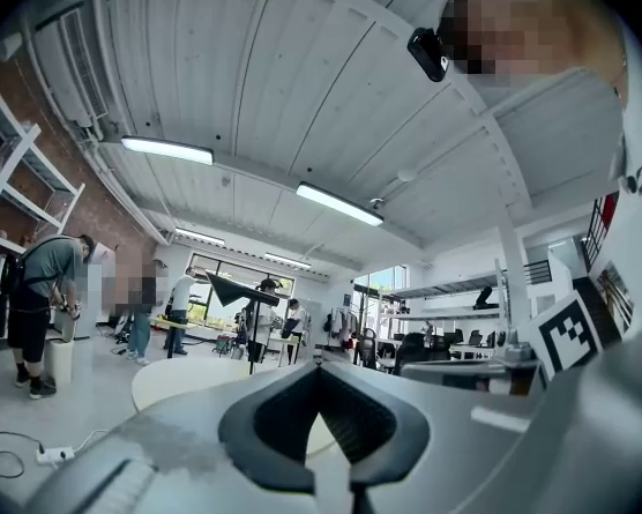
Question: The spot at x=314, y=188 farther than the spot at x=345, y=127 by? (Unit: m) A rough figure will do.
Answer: 0.3 m.

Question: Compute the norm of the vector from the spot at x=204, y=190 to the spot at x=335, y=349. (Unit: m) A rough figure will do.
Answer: It comes to 5.2 m.

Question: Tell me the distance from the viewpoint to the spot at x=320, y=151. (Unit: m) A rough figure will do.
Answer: Maybe 1.7 m.

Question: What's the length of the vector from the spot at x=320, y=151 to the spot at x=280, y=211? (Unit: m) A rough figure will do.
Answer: My estimate is 1.3 m.

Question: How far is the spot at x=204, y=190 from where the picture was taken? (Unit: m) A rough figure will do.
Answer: Roughly 2.3 m from the viewpoint.

